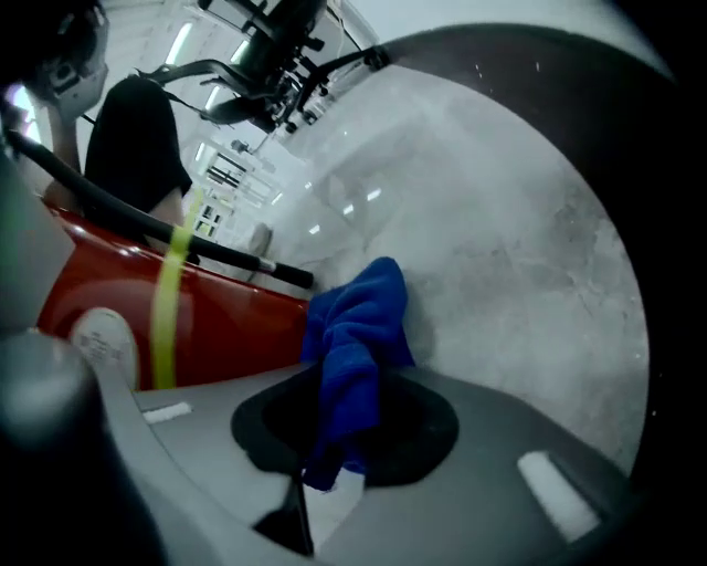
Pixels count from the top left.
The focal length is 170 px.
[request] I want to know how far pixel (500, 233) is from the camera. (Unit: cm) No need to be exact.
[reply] ~8 centimetres.
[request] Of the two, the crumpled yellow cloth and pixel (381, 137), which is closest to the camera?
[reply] Not found.
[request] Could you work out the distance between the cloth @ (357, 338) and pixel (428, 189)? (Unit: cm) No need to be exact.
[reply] ~13 centimetres.
